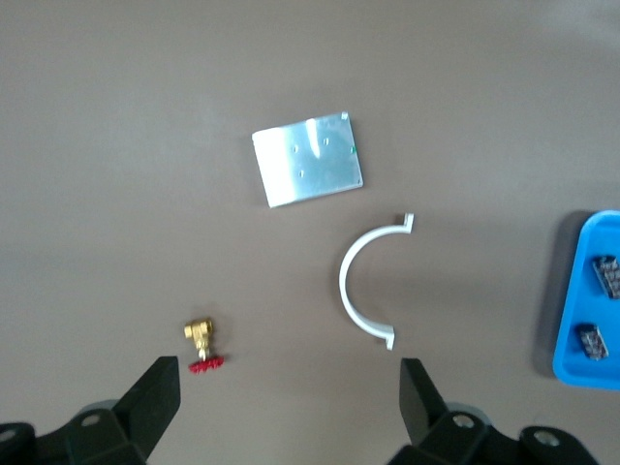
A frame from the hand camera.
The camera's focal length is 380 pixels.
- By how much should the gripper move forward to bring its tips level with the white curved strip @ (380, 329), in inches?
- 15.0 inches.
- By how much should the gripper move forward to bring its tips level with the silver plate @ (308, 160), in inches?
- 13.7 inches.
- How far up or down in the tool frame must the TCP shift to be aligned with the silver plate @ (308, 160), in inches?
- Up by 5.3 inches.
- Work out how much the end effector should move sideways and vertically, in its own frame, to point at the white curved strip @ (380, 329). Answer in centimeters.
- Right by 10.8 centimeters, down by 10.9 centimeters.
